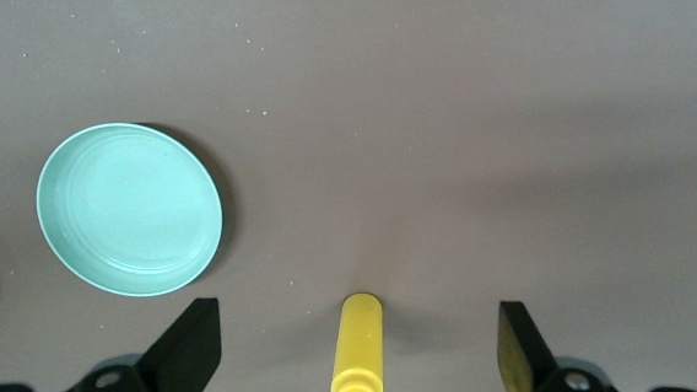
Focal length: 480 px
Teleop here, how wide is the mint-green plate near (129, 204) so I can set the jaws?
Answer:
About 19.8 centimeters.
Depth reading at the yellow squeeze bottle near (356, 388)?
Answer:
About 40.7 centimeters.
